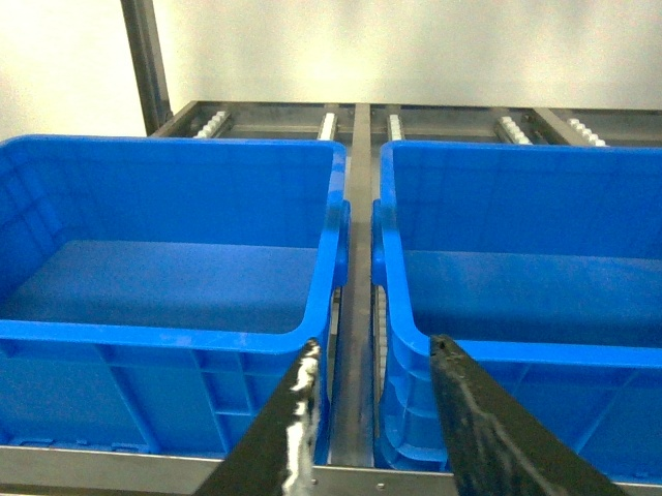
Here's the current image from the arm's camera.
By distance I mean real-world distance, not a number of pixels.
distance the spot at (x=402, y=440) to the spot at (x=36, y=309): 18 inches
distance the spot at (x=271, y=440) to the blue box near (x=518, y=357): 8 inches
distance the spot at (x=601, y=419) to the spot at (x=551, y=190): 12 inches
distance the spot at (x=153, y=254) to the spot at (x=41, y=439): 11 inches
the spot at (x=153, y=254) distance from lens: 23 inches
